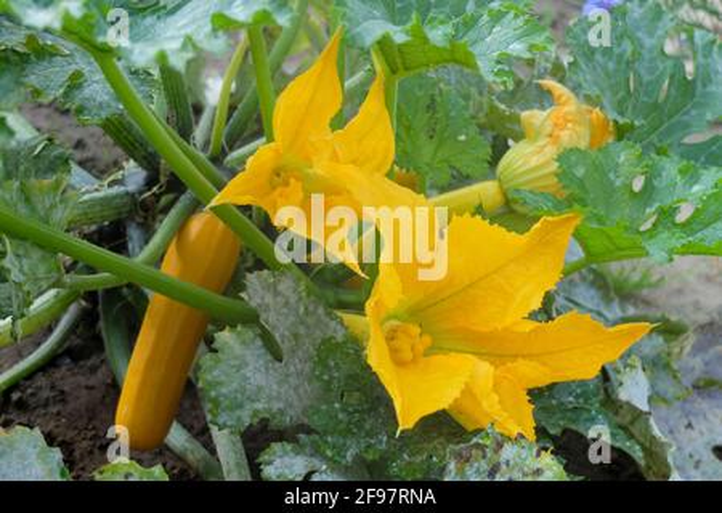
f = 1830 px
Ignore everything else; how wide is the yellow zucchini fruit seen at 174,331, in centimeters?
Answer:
The yellow zucchini fruit seen at 174,331: about 4.1 cm.
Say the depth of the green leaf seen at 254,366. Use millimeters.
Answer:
It's roughly 1141 mm from the lens.
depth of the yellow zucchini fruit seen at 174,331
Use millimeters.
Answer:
Depth: 1264 mm.
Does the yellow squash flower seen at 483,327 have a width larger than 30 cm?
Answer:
nope
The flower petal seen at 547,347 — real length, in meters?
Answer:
That's around 0.130 m.
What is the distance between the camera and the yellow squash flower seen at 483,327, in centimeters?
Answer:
Around 112.0 cm.
